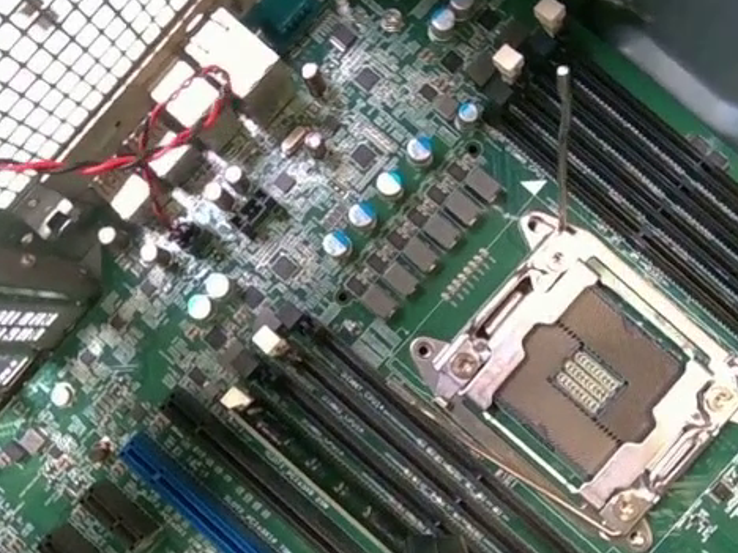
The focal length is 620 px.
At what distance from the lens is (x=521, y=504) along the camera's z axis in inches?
7.72

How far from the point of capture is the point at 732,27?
0.574ft

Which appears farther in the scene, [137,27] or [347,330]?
[347,330]

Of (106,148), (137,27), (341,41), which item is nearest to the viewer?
(137,27)

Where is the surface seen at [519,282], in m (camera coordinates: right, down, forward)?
(0.050, 0.002, 0.205)

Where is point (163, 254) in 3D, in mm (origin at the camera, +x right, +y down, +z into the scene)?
(-69, -7, 210)

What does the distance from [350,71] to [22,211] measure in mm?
113

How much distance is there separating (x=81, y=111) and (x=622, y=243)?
17.1 cm

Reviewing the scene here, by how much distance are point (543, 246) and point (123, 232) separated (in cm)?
14.1

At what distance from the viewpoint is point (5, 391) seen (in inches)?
8.33

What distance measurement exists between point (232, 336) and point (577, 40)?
0.154 meters

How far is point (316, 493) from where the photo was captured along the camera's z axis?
8.07 inches

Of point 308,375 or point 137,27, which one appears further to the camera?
point 308,375

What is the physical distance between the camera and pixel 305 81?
0.692 ft

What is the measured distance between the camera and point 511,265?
208mm

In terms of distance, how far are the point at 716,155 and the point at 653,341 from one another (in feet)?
0.217

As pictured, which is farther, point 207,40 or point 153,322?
point 153,322

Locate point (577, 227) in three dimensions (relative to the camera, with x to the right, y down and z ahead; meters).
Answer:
(0.070, -0.016, 0.208)

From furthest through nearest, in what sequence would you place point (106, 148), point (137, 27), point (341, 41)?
point (341, 41)
point (106, 148)
point (137, 27)

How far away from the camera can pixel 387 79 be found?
0.714 ft

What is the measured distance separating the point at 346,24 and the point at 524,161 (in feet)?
0.255

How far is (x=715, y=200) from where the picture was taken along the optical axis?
0.204m

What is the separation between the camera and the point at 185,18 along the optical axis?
0.186 m
